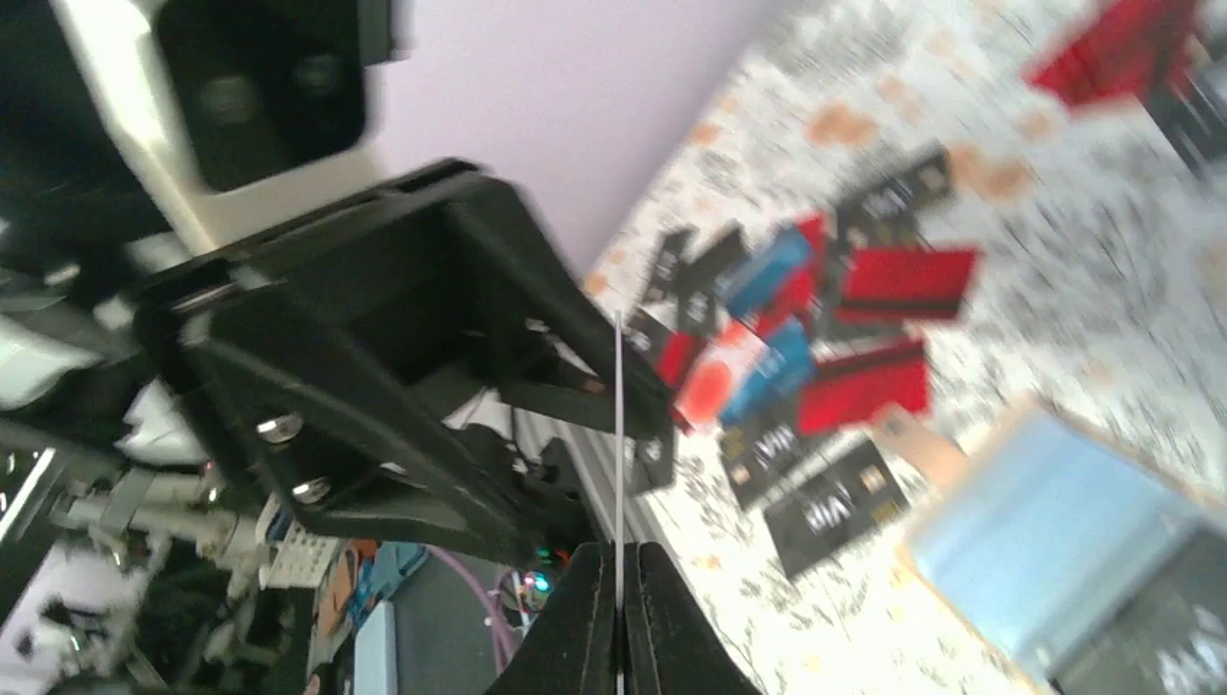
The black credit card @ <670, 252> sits 62.7 cm from the camera.
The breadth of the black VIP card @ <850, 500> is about 4.3 cm.
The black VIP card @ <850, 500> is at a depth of 35.8 cm.
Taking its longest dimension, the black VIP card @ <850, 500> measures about 8.2 cm.
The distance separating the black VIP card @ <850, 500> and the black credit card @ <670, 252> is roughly 33.7 cm.
